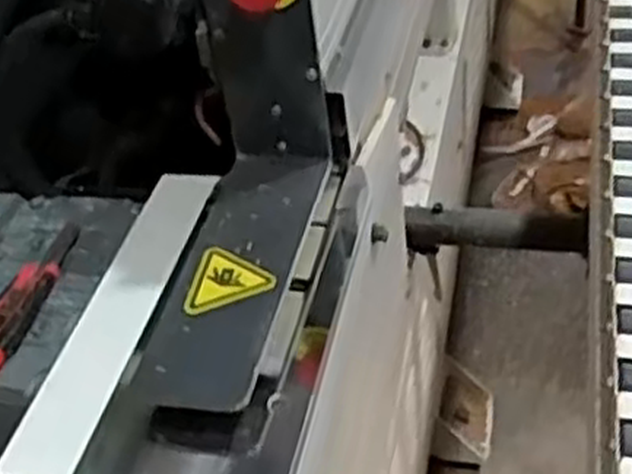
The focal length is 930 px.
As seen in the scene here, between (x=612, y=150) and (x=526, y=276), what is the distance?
1.299 metres

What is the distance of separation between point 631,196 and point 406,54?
35.14 inches

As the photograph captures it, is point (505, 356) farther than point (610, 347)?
Yes

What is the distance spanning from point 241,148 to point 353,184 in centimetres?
9.8

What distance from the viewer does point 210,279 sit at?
2.120 ft

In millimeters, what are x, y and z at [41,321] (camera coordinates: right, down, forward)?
(-211, 65, 721)

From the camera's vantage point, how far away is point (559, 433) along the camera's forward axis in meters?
1.704

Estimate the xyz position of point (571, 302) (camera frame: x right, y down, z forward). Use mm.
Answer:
(561, 144, 2048)

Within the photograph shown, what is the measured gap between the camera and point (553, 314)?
6.681 ft

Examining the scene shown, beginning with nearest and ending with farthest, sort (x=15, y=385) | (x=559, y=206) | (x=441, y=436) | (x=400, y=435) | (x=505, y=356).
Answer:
(x=15, y=385), (x=400, y=435), (x=441, y=436), (x=505, y=356), (x=559, y=206)

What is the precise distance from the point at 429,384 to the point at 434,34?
61.8cm

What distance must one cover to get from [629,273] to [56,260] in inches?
17.44

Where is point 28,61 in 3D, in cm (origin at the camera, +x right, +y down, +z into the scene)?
(-27.9, -17.0, 91.0)

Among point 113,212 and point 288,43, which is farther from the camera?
point 113,212

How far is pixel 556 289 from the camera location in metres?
2.056

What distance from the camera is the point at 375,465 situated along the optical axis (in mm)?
1106

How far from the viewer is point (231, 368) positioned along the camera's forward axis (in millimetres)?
589

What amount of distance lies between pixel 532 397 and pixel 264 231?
4.461 feet

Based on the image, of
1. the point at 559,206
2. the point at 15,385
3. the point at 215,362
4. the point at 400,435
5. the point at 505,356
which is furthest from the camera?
the point at 559,206

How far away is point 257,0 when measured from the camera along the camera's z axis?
0.637 metres

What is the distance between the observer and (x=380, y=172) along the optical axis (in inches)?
40.58

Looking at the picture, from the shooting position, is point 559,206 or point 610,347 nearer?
point 610,347

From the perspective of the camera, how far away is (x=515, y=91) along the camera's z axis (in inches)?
105.05
